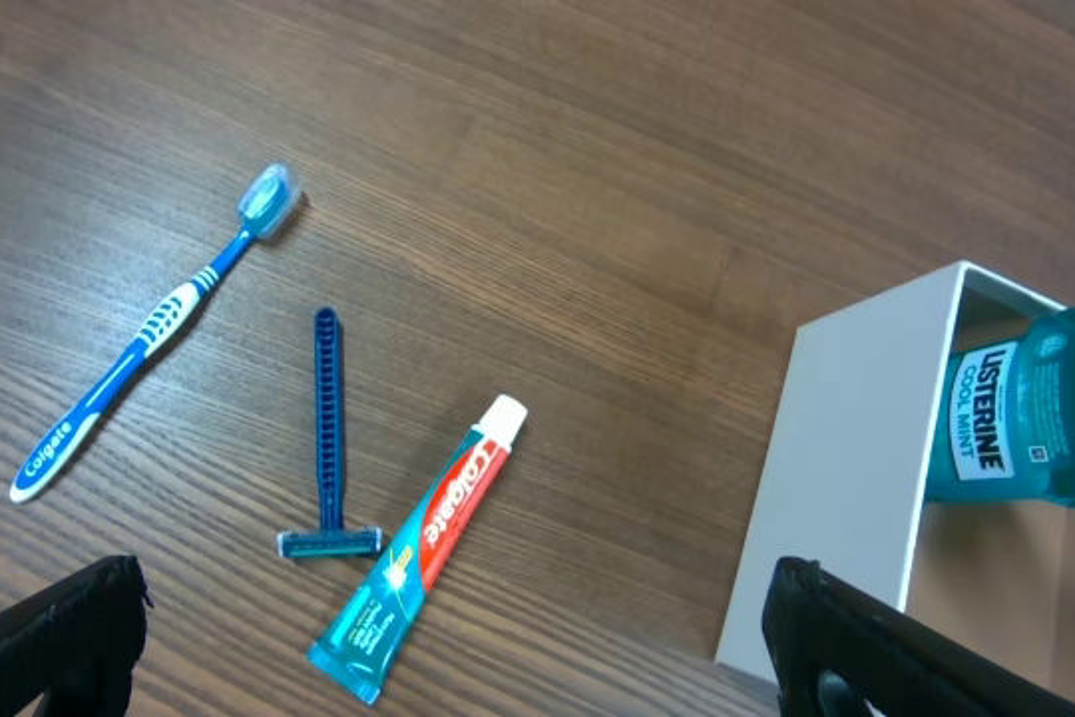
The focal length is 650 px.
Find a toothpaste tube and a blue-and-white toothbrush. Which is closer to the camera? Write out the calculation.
Toothpaste tube: at (353, 650), depth ≈ 27.3 cm
Blue-and-white toothbrush: at (273, 192), depth ≈ 30.4 cm
Compare the depths: 27.3 < 30.4
Answer: toothpaste tube
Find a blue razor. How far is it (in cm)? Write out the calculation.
Position in the image: (335, 540)
Opposite edges: (318, 314), (330, 554)
Apparent size = √((330 - 318)² + (554 - 314)²) = 240 px
Physical size ≈ 11.1 cm
Distance from the camera = focal length · physical size / apparent size = 650 · 11.1 / 240 = 30.1 cm
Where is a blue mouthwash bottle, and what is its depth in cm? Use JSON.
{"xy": [1012, 445], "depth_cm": 24.9}
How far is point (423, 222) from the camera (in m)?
0.338
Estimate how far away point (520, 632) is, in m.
0.296
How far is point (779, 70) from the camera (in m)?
0.406
